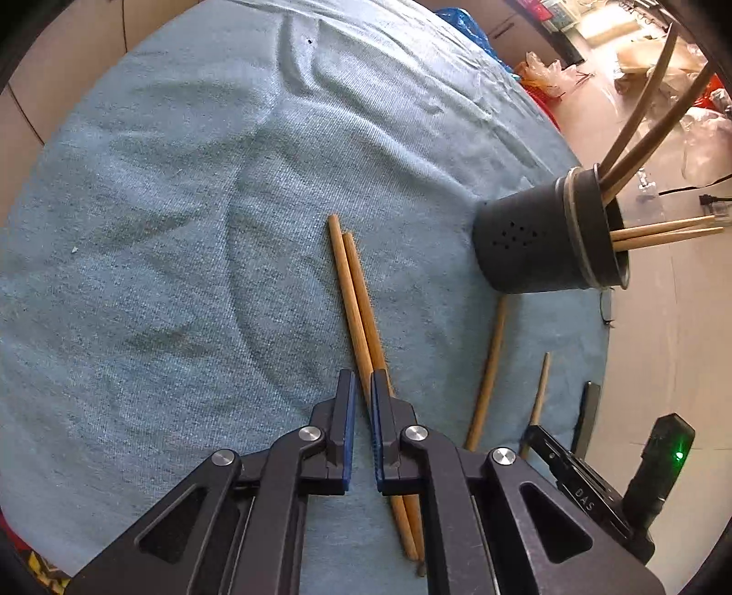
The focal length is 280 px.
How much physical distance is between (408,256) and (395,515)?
16.3 centimetres

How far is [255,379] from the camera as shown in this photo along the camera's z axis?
0.12m

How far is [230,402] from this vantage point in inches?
4.39

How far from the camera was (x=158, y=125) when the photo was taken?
0.315 feet

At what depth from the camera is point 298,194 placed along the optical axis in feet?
0.43

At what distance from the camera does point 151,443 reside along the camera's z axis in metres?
0.09

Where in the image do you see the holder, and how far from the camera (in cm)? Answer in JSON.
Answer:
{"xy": [545, 238], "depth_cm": 13.8}

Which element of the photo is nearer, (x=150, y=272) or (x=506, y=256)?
(x=150, y=272)

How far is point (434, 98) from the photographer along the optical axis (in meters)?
0.19

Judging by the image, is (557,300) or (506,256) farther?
(557,300)

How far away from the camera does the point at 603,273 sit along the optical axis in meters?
0.12

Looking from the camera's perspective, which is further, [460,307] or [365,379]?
[460,307]

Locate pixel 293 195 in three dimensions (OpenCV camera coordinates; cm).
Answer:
(-3.6, -5.5, 13.1)

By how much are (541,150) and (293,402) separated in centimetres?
40.0

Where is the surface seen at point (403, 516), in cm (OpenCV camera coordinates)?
(2.5, 13.4, 14.0)

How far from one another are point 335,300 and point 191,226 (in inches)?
3.13

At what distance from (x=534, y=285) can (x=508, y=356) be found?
0.210 ft

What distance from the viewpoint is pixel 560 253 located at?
0.433 feet
